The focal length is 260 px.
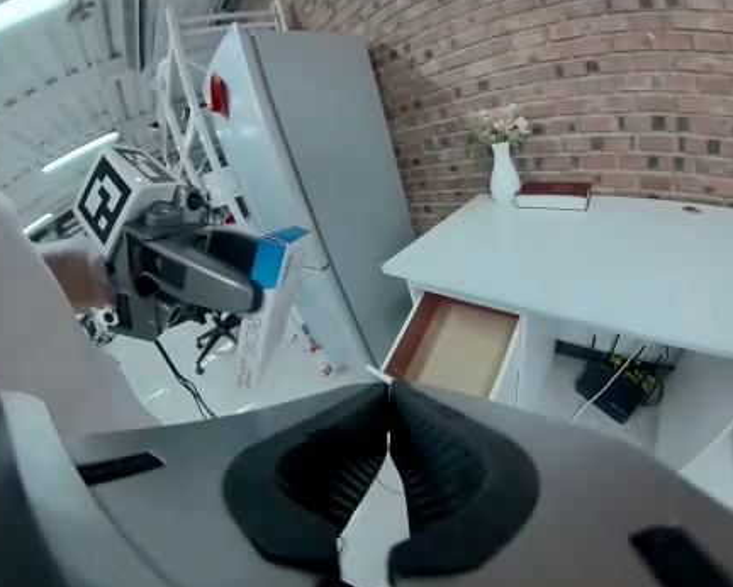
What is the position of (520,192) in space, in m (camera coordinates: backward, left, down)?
(-0.729, -0.518, -0.332)

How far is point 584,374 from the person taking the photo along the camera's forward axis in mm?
905

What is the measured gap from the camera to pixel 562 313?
14.63 inches

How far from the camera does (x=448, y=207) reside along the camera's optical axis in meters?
1.14

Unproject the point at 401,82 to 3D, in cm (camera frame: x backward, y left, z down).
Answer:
(-89.3, -13.8, -92.7)

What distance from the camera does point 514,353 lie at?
0.53 meters

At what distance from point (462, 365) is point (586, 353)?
2.581 feet

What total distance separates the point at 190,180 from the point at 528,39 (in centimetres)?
237.4

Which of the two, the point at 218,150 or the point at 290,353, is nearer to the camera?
the point at 218,150

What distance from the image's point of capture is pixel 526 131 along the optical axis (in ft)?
2.18

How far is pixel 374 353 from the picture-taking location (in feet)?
4.26

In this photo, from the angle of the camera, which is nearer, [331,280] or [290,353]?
[331,280]

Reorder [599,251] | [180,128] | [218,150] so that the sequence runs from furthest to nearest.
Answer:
1. [180,128]
2. [218,150]
3. [599,251]

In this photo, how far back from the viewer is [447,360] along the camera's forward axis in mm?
717

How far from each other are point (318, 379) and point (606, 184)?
1668 millimetres

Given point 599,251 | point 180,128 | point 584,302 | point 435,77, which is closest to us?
point 584,302

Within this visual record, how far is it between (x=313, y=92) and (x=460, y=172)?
68.5 cm

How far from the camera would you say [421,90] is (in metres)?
0.86

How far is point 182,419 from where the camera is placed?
1.53 metres

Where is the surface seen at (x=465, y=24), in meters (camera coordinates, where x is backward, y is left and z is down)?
(-0.570, -0.337, -0.948)

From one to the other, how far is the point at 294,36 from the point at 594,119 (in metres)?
1.07

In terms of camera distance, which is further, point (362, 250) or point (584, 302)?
point (362, 250)

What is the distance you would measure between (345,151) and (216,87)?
55.9 cm
